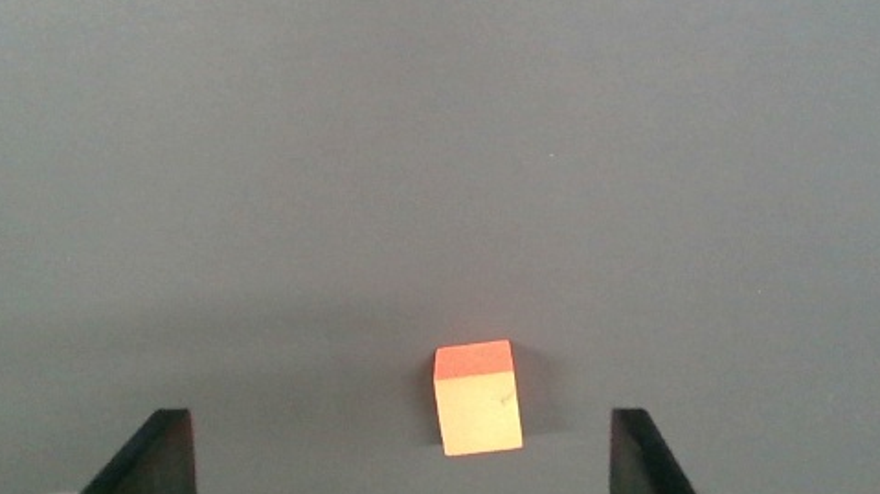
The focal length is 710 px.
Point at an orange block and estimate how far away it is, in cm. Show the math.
Position in the image: (473, 373)
Edges: (470, 345), (483, 451)
Apparent size = sqrt((483 - 470)**2 + (451 - 345)**2) = 107 px
Physical size ~ 8.1 cm
Distance = focal length * physical size / apparent size = 710 * 8.1 / 107 = 53.7 cm
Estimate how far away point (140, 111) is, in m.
0.566
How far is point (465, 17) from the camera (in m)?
0.544
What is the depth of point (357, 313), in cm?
58.7
